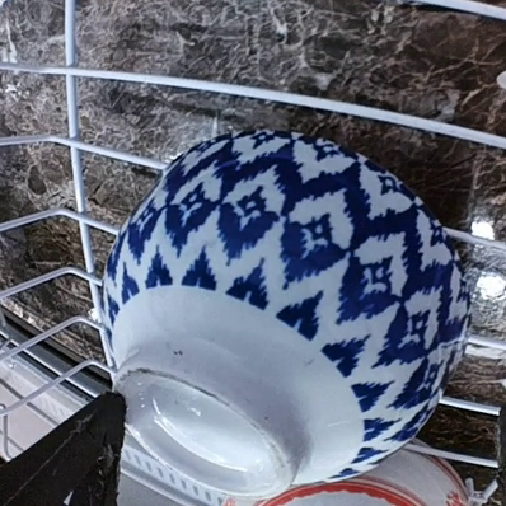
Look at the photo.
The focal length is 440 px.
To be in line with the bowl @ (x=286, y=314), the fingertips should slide 0.005 m left.
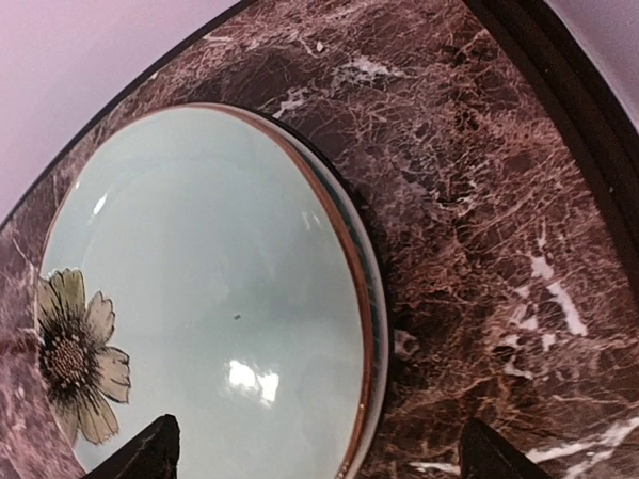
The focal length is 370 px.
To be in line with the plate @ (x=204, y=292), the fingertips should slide 0.050 m left.
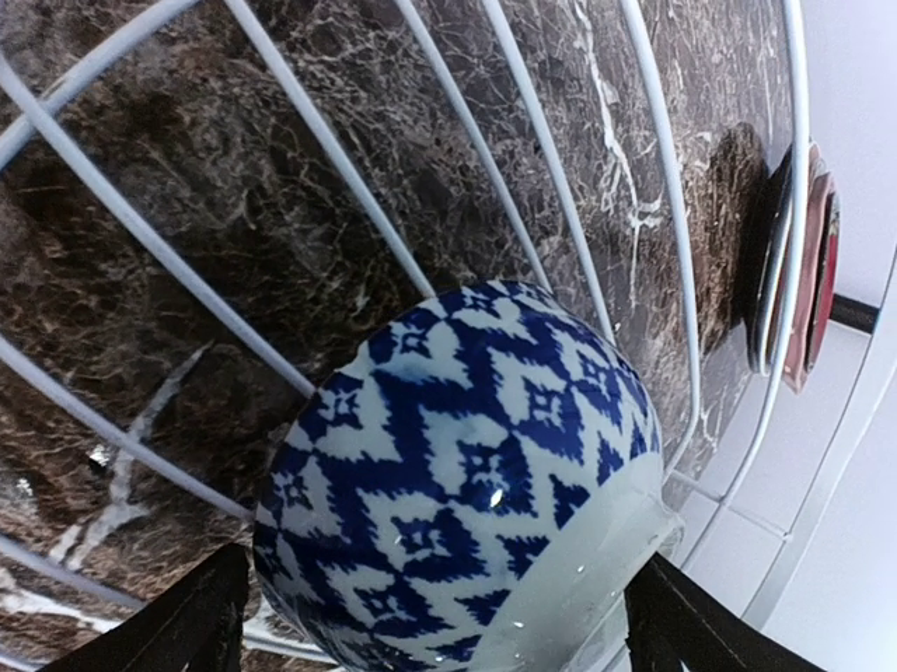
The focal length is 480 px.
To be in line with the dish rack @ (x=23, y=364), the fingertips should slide 0.081 m left.
